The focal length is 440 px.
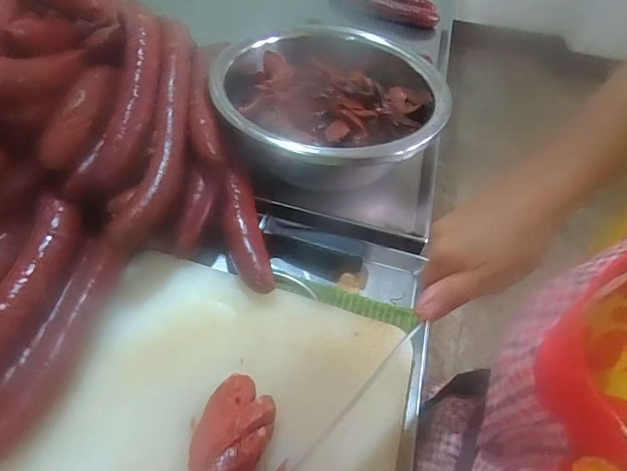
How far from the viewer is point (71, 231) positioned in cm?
41.5

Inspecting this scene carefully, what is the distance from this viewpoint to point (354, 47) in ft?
2.098

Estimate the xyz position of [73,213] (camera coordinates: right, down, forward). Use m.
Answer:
(-0.239, -0.022, 0.424)

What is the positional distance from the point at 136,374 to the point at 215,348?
0.070m

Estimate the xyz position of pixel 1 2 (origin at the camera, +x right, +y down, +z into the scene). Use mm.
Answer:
(-325, -243, 432)

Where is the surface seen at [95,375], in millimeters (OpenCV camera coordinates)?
(-188, 120, 374)

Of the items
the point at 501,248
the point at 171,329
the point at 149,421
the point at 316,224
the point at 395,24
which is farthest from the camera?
the point at 395,24

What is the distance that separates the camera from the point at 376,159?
1.495ft

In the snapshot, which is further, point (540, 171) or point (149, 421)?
point (149, 421)

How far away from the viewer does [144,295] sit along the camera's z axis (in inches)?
16.67

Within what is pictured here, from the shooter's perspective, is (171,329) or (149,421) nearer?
(149,421)

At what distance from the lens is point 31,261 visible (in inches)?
15.00

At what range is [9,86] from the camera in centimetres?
37.4

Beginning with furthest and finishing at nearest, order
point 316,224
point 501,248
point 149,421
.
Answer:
1. point 316,224
2. point 149,421
3. point 501,248

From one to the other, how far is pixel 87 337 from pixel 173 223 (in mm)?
136

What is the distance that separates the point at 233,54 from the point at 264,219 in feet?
0.864

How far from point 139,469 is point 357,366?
0.193 metres

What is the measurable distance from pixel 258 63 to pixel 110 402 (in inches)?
18.36

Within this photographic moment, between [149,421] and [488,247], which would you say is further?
[149,421]

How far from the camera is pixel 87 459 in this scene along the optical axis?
33.7cm

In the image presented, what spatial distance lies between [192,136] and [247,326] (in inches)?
8.05

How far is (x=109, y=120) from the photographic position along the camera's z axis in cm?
43.0

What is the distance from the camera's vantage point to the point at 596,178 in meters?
0.310
